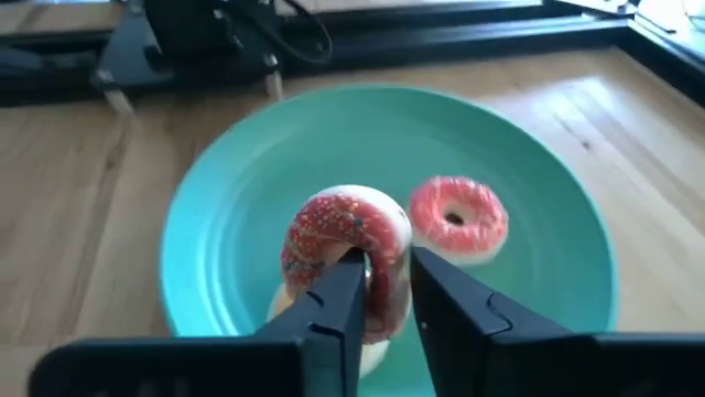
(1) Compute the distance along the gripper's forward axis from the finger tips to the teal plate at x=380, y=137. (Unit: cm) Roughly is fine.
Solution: approx. 12 centimetres
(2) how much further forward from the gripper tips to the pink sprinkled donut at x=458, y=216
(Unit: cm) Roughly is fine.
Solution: approx. 7 centimetres
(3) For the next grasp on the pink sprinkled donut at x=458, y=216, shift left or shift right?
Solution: right
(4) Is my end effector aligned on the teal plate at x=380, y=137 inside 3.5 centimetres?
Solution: yes
